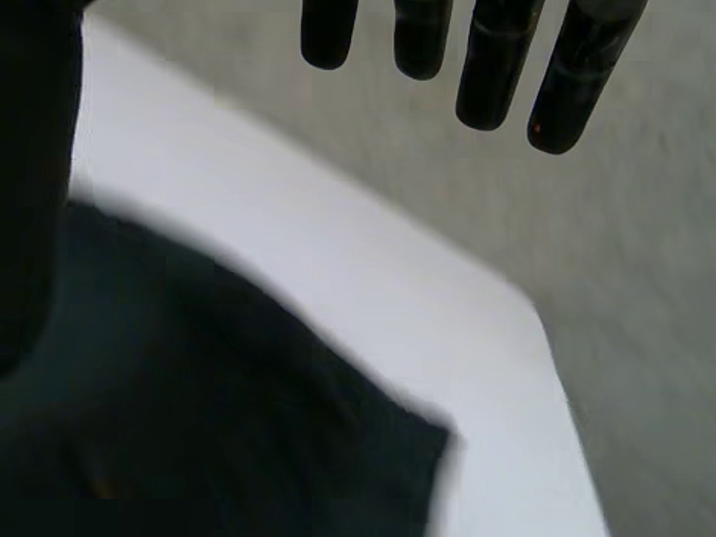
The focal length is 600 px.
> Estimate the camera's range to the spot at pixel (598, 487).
81.2 cm.
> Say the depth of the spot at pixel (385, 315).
45.4 cm.
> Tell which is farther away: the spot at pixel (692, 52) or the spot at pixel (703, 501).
The spot at pixel (703, 501).
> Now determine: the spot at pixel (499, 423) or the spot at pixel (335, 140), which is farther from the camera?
The spot at pixel (335, 140).
